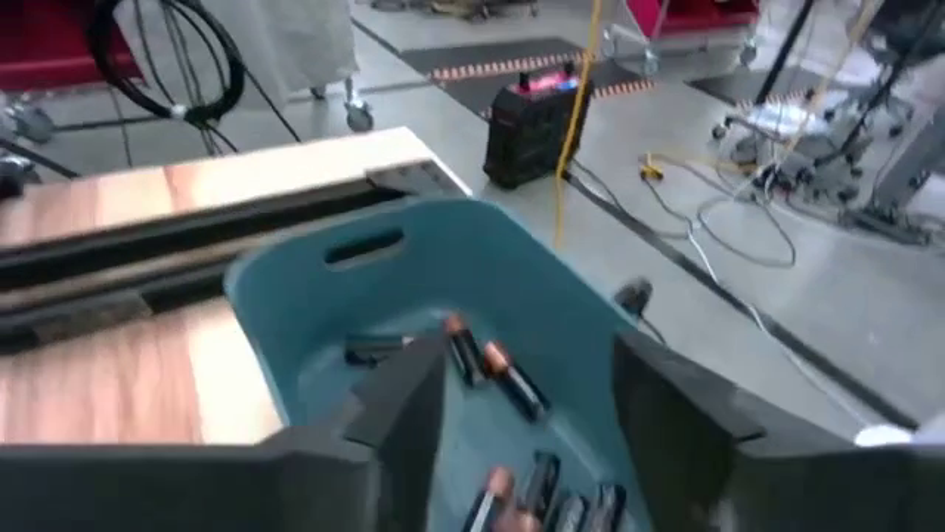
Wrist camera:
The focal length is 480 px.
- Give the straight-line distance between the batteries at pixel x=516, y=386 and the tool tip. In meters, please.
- Approx. 0.156 meters.
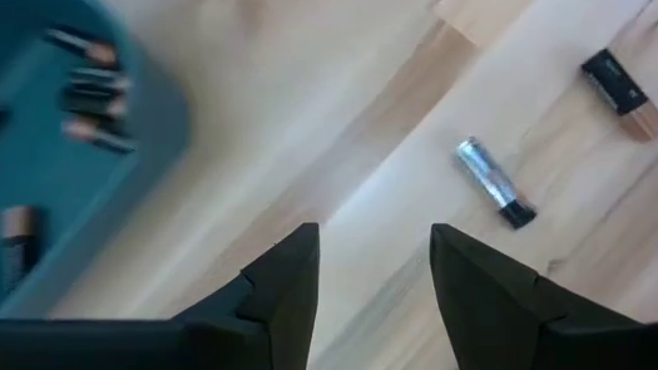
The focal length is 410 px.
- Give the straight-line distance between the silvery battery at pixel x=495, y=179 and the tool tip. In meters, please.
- Approx. 0.117 meters.
